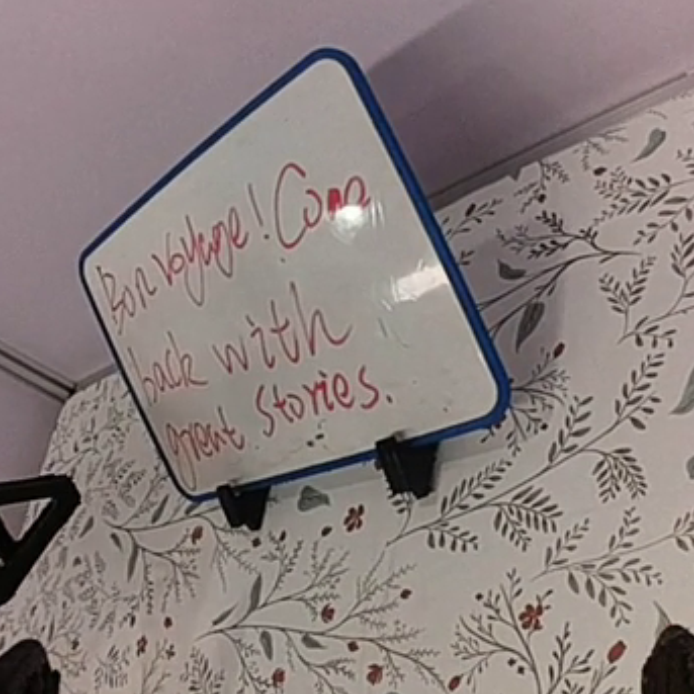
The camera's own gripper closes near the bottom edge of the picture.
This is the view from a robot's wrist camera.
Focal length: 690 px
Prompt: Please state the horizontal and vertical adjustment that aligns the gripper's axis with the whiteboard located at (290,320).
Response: 2.9 centimetres left and 7.8 centimetres down

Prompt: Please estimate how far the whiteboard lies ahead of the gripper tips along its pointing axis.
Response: 29.9 centimetres

